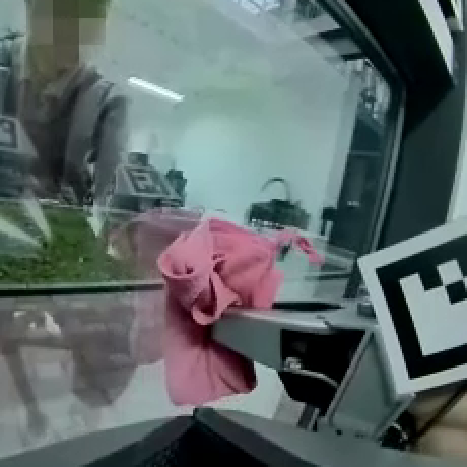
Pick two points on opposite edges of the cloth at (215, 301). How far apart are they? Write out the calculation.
True size: about 12.9 cm
Edge pixels: (168, 390), (252, 233)
Apparent size = sqrt((252 - 168)^2 + (390 - 233)^2) = 178 px
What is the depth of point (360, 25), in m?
0.290
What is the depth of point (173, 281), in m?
0.185
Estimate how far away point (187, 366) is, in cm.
20.8
